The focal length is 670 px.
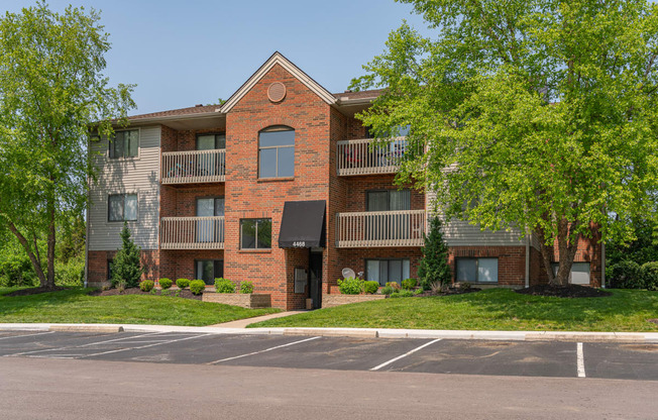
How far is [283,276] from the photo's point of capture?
89.3ft

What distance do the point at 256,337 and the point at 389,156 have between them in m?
11.3

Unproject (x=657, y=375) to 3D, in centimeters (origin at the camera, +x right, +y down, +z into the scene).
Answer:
(520, 261, 1067)

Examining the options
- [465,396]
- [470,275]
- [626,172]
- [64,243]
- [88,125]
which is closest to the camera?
[465,396]

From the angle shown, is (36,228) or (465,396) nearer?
(465,396)

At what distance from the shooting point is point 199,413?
7957 millimetres

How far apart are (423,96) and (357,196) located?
22.9 ft

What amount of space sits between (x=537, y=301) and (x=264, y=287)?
11.1 meters

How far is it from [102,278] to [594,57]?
905 inches

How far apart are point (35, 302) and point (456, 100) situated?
1835 cm

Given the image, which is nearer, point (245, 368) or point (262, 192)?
point (245, 368)

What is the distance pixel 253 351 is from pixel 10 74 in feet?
68.2

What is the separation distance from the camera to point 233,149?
28516 millimetres

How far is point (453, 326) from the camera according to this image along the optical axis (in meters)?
18.7

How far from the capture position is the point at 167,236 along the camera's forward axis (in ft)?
99.1

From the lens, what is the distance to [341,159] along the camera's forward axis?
27594 millimetres

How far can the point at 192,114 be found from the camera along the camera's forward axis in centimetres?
2903

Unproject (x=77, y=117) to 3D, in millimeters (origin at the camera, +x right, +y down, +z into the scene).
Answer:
(-11246, -4124, 30125)

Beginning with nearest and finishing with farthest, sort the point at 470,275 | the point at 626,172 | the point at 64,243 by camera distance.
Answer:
the point at 626,172
the point at 470,275
the point at 64,243

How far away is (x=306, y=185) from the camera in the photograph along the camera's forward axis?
1070 inches

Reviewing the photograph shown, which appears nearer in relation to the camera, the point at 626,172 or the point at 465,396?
the point at 465,396

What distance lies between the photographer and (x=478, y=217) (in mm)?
19875

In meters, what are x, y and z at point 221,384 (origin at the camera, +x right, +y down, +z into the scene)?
(-1.64, 2.66, 10.29)
